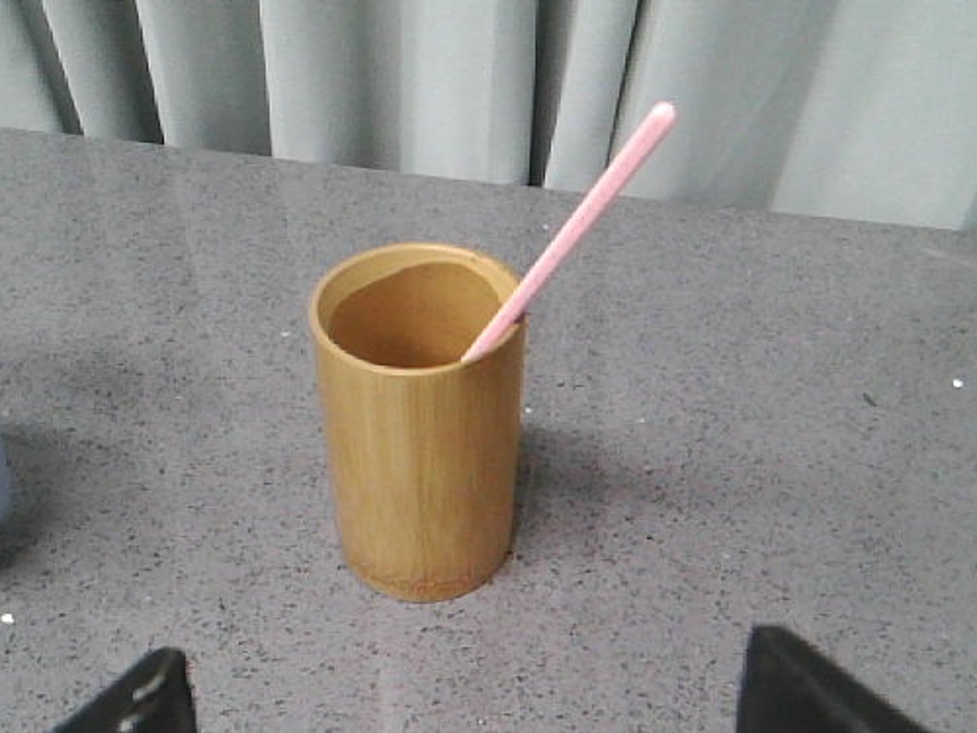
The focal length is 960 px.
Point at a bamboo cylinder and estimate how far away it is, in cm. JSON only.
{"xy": [421, 425], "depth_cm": 33.6}
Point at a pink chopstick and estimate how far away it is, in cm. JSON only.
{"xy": [659, 118], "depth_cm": 27.9}
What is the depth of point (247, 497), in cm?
45.6
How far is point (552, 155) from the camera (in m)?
0.670
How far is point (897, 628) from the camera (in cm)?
40.8
